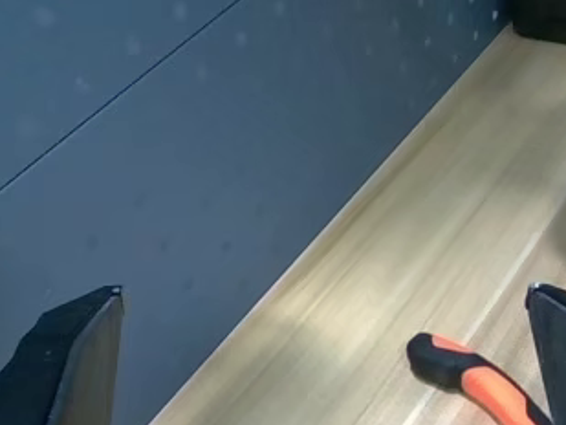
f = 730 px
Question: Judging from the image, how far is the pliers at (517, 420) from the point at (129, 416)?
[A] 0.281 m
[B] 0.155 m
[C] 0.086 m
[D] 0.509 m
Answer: [B]

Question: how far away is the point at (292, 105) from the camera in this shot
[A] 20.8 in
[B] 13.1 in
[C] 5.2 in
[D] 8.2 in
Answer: [B]

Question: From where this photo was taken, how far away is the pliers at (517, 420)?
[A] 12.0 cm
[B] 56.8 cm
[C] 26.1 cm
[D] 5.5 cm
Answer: [C]

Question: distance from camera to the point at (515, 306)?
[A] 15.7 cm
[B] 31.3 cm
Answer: [B]

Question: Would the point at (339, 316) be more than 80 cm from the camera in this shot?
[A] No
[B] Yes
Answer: [A]

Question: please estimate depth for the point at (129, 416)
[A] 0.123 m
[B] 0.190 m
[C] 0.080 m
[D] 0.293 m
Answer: [D]

